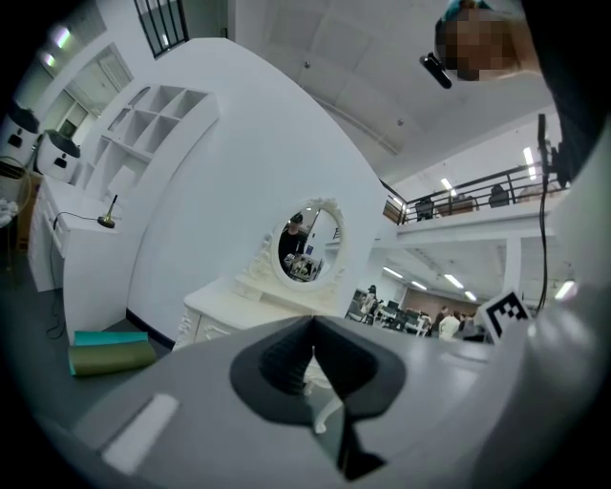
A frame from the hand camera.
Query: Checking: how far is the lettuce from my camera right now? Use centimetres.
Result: No lettuce in view, so I can't say.
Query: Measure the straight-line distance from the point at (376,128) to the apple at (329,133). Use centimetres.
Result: I'd need a view that shows the apple, and this one doesn't.
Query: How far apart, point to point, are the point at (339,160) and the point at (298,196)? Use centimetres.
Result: Estimated: 50.5cm.
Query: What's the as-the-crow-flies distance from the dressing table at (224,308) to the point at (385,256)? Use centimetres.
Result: 504.4cm or so.
